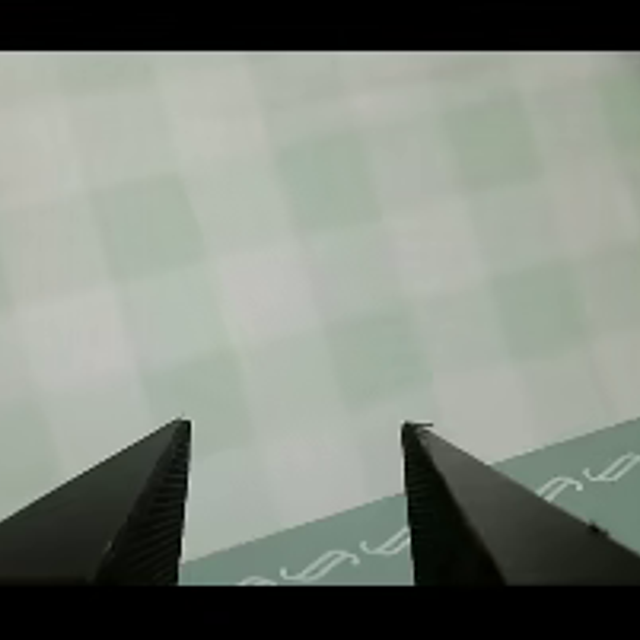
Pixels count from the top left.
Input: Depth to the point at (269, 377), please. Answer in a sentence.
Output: Seen from the camera, the point at (269, 377) lies at a depth of 319 mm.
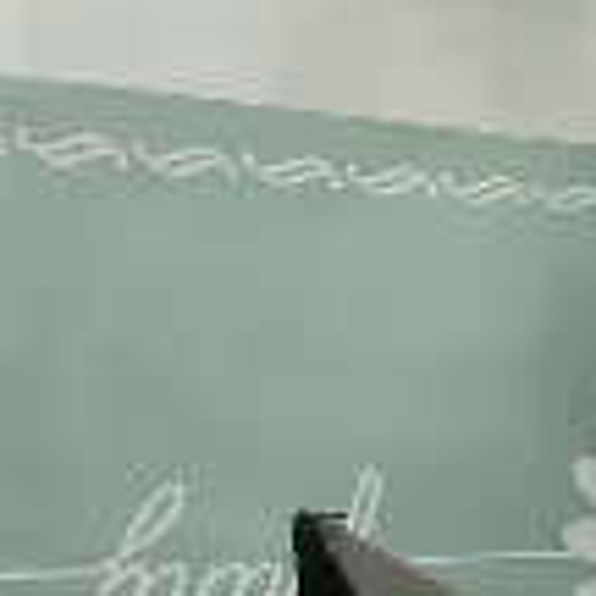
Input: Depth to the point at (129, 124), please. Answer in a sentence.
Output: Seen from the camera, the point at (129, 124) lies at a depth of 371 mm.
